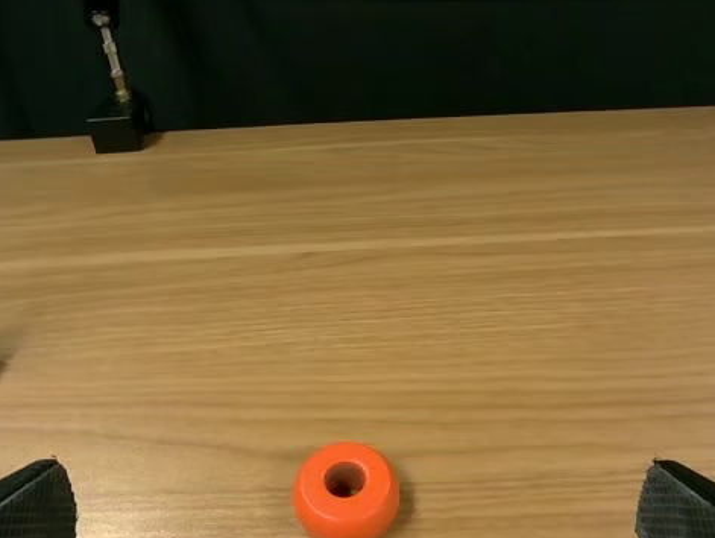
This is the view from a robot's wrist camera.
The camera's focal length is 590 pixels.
excess range of the surface at column 319, row 117 relative to the surface at column 157, row 523 - 0.469m
the surface at column 635, row 444 or the surface at column 513, row 31 in front - the surface at column 635, row 444
camera range to the surface at column 504, row 84 - 0.680m
depth of the surface at column 239, row 286 - 0.386m
camera range to the surface at column 225, row 458 - 0.275m
